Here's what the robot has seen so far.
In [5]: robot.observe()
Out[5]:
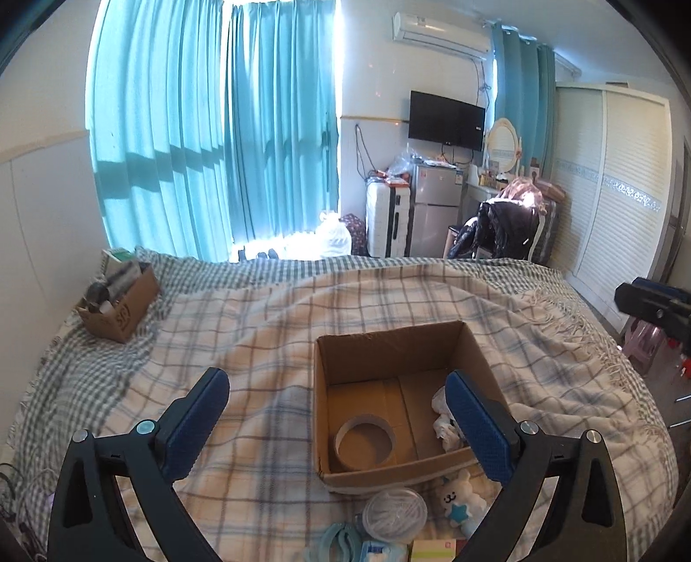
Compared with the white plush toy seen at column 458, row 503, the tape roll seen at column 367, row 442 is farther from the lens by eleven centimetres.
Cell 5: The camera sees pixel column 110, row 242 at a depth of seventy centimetres.
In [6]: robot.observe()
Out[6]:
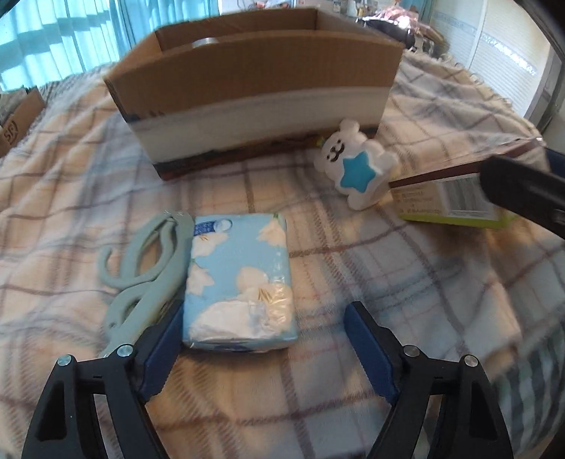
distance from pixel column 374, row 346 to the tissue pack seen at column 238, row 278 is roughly six centimetres
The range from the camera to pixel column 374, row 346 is seven centimetres.
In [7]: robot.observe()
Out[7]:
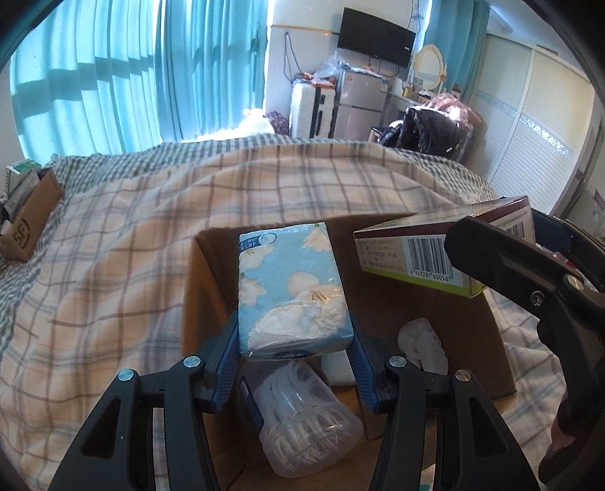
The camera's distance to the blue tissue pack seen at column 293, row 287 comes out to eleven centimetres.
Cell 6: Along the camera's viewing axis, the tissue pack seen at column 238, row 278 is ten centimetres out.
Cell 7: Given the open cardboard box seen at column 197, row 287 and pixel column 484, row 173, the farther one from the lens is pixel column 484, row 173.
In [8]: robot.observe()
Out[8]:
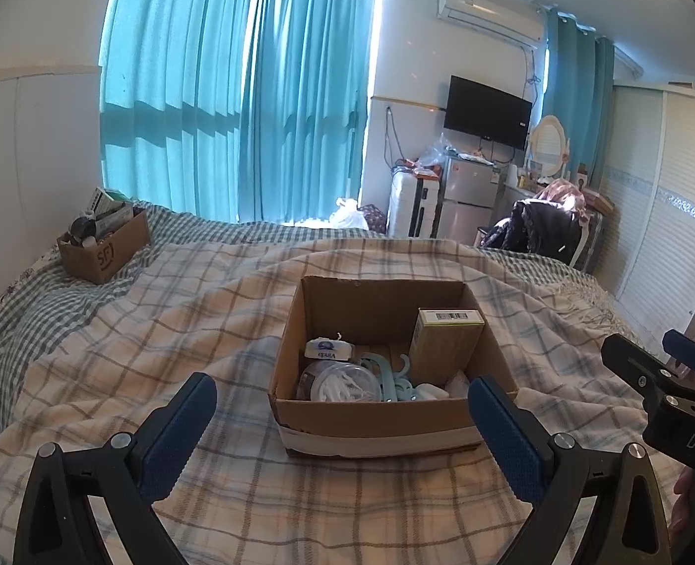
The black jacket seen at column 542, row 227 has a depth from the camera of one hundred thirty-five centimetres.
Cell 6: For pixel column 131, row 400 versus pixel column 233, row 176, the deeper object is pixel column 233, row 176.
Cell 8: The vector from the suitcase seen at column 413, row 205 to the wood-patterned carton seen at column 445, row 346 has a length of one hundred eighty-six centimetres.
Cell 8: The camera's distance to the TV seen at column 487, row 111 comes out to two hundred three centimetres.
